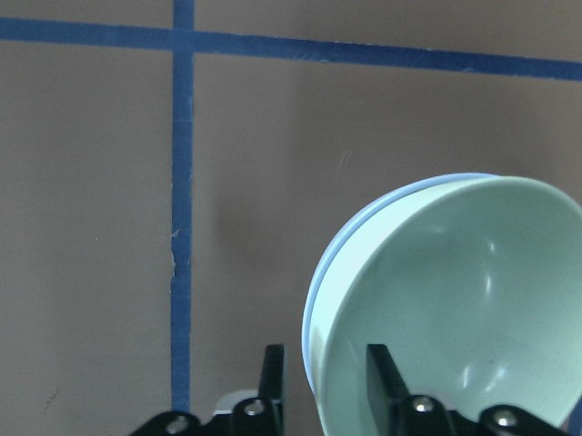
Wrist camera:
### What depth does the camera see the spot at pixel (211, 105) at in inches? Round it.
8 inches

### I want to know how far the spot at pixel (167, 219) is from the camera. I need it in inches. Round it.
9 inches

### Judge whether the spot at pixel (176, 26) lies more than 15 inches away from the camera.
no

